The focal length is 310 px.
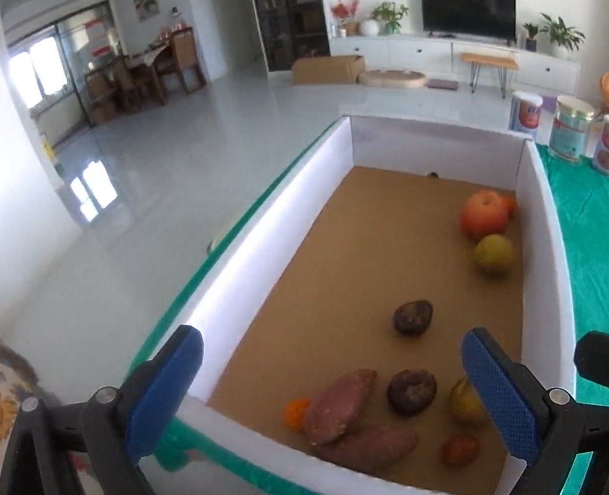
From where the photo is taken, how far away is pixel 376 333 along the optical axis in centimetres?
30.0

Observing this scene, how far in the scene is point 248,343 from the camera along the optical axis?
32.0cm

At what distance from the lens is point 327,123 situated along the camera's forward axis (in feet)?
6.575

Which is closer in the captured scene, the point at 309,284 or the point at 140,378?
the point at 140,378

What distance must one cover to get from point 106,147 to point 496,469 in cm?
384.0

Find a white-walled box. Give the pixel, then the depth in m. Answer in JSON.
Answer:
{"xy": [545, 227], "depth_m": 0.240}

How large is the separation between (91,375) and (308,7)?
3.304m

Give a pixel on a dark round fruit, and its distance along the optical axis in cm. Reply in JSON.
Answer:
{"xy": [413, 317], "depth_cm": 28.2}

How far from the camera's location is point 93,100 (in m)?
3.548

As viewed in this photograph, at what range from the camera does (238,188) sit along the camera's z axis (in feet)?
5.437

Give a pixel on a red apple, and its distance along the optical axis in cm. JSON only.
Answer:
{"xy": [483, 214], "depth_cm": 32.4}

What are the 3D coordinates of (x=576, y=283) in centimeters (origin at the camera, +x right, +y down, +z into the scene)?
(33.4, 4.8, 27.7)

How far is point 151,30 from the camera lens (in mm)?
3347

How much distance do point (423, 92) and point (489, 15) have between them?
1041 millimetres

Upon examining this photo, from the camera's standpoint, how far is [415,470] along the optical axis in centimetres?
19.7

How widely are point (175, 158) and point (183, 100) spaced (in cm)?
173.8

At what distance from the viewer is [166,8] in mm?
3028

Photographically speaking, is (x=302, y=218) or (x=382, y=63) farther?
(x=382, y=63)

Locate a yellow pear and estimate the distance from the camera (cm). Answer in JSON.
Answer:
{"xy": [494, 253], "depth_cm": 29.0}

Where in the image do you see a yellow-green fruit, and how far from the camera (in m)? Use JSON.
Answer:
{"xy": [466, 403], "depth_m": 0.206}

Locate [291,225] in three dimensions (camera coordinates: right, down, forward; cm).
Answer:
(-1.6, -2.7, 38.0)

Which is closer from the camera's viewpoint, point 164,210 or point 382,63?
point 164,210
